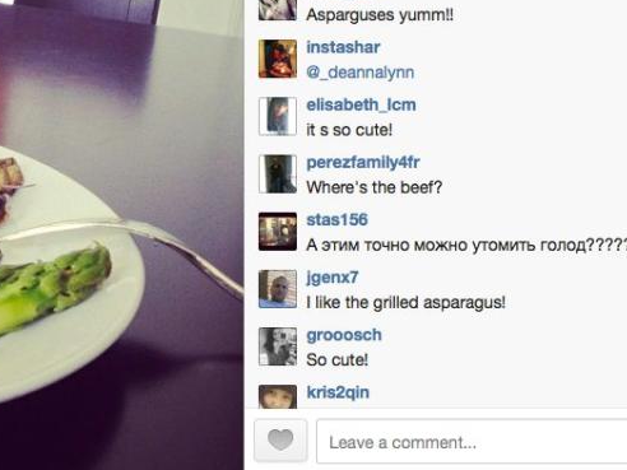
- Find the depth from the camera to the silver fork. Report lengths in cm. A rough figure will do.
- 80 cm
